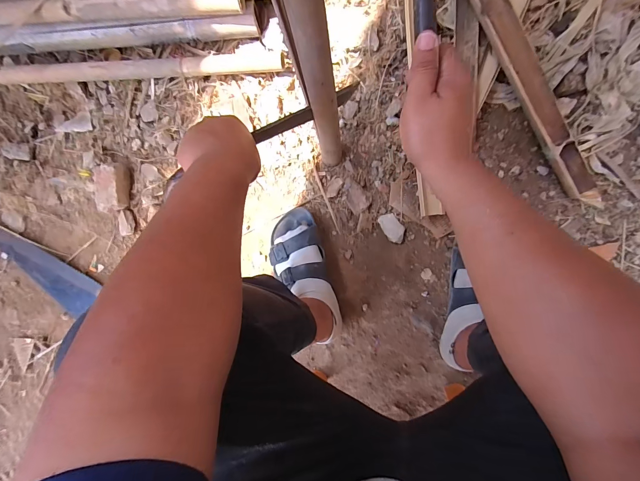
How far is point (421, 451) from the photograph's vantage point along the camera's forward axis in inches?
12.67

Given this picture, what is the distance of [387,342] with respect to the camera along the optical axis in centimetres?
66.2

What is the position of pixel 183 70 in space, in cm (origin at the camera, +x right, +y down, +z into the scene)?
(-27.8, -34.6, 64.4)

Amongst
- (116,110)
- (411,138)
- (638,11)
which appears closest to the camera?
(411,138)

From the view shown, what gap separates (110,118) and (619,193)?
108.2 centimetres

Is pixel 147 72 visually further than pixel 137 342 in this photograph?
Yes

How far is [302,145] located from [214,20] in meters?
0.288

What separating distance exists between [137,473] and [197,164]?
0.779 feet

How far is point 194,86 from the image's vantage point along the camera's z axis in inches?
27.12

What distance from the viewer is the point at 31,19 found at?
2.131ft

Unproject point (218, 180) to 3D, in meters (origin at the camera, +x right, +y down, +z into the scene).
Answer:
(-0.093, -0.054, 0.288)

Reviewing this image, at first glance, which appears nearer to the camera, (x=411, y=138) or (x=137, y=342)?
(x=137, y=342)

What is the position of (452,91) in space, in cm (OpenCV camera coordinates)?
(11.5, -12.9, 27.4)

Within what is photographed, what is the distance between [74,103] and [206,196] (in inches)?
29.71

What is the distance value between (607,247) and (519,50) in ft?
1.293

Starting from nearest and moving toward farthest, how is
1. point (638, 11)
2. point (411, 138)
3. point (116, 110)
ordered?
point (411, 138) → point (638, 11) → point (116, 110)

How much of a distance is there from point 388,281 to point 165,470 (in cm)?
54.5

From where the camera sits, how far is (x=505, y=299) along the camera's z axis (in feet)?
0.800

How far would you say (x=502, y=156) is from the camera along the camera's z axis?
62.9 cm

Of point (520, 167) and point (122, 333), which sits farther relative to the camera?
point (520, 167)

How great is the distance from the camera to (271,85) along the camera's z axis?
0.659 meters

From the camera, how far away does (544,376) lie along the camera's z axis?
0.723 feet

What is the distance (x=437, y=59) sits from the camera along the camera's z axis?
0.283 meters
